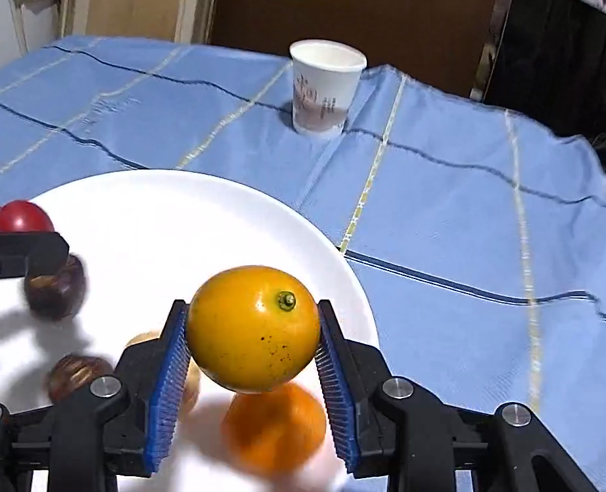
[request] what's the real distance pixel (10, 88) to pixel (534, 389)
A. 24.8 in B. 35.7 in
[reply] A. 24.8 in
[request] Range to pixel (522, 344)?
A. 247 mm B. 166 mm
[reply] A. 247 mm
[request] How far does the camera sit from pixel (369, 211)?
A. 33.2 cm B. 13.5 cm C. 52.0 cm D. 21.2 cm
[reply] A. 33.2 cm
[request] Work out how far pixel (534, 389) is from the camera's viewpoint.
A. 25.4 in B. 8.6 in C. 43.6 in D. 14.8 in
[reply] B. 8.6 in
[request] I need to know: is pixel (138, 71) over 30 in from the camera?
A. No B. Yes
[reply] A. No
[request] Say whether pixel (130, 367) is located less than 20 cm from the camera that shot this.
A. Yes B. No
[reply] A. Yes
